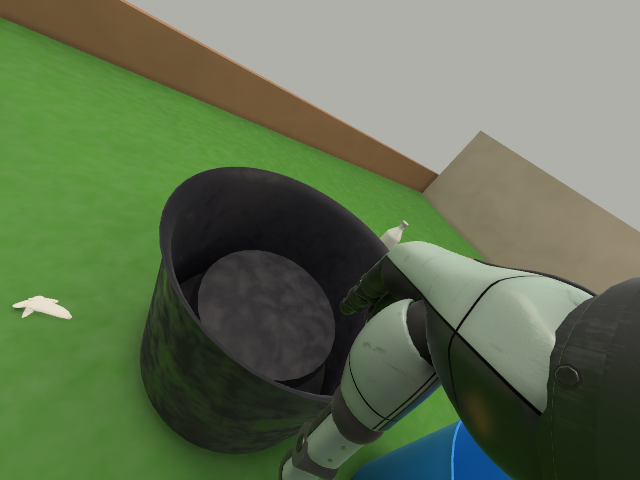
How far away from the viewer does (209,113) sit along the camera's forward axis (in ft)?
5.619

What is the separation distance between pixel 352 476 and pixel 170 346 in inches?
22.63

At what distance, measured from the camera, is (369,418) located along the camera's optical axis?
88mm

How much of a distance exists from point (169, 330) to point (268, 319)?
23.0cm

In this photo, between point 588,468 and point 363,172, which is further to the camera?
point 363,172

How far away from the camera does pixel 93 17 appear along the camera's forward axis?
4.350 ft

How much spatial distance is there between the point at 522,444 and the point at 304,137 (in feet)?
8.103

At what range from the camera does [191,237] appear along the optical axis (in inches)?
24.16

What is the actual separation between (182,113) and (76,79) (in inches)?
17.86

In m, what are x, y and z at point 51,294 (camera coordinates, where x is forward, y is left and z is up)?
(0.569, 0.600, -0.122)

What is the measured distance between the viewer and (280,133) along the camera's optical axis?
2.194 metres

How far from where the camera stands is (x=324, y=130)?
233.9cm

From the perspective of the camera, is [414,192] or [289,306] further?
[414,192]

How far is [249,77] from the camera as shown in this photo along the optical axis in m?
1.798

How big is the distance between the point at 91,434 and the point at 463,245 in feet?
10.273

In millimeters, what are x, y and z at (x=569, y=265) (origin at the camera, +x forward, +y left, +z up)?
(2373, -2327, -238)

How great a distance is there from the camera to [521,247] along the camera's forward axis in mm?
2662

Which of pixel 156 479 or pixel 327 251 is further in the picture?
pixel 327 251

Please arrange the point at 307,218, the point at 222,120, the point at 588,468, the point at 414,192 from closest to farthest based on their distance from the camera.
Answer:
the point at 588,468 < the point at 307,218 < the point at 222,120 < the point at 414,192

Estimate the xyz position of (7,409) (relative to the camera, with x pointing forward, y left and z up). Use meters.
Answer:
(0.428, 0.525, -0.285)

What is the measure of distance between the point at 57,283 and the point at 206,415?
489 millimetres

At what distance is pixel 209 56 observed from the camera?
5.337 ft

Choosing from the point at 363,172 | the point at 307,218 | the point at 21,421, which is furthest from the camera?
the point at 363,172
